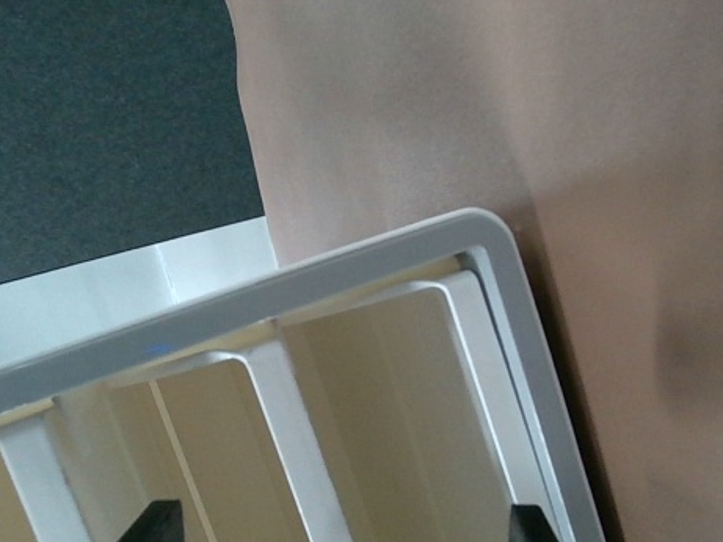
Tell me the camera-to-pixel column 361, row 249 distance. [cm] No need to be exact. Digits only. 18
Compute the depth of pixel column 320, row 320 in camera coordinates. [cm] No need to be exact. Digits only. 19
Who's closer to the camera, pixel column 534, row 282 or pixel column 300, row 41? pixel column 534, row 282
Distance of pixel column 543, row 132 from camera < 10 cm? no
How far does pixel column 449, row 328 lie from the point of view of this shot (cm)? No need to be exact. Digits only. 20
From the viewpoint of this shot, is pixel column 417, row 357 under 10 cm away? no
